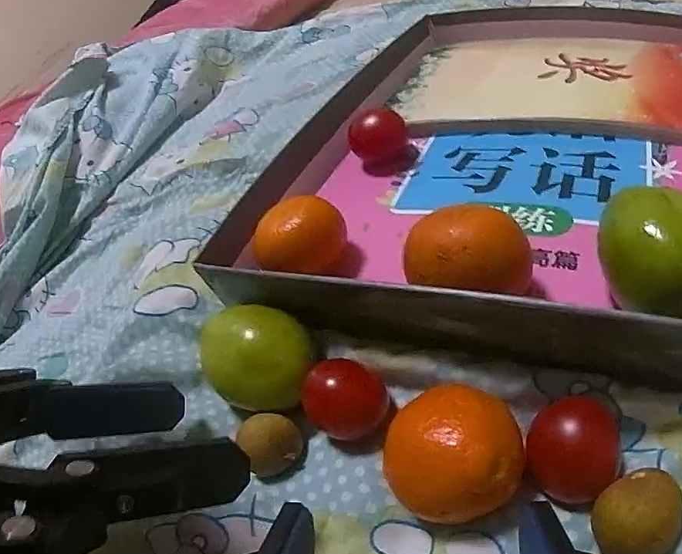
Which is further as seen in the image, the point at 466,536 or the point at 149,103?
the point at 149,103

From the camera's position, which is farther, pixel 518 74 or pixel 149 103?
pixel 149 103

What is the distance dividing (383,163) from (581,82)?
12.4 cm

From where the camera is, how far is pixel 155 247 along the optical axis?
268 millimetres

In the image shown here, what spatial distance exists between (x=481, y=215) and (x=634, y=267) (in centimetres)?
4.7

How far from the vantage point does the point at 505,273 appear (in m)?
0.130

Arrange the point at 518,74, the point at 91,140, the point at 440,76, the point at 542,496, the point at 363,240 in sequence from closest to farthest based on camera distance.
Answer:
the point at 542,496 < the point at 363,240 < the point at 518,74 < the point at 440,76 < the point at 91,140

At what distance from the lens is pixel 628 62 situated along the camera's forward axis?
0.778ft

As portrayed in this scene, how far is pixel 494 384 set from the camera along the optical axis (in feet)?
0.448

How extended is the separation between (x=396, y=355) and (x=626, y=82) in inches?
8.22

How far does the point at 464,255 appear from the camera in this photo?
13.1cm

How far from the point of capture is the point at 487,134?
23.2cm

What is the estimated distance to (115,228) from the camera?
344 millimetres

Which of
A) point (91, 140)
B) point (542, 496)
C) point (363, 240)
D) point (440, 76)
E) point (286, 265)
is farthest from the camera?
point (91, 140)

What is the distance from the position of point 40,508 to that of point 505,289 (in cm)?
13.1

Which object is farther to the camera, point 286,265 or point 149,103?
point 149,103

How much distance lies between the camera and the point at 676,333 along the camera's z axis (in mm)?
95

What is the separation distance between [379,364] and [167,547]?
0.103 m

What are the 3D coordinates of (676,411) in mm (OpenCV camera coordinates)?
(95, 34, 107)

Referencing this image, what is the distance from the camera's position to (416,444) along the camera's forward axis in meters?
0.117

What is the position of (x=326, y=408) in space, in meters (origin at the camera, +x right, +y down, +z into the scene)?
(-0.005, 0.042, 0.147)

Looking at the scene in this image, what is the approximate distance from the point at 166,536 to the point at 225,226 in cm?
13.1

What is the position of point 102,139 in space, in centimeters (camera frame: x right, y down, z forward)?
(-22.9, -14.3, 40.4)
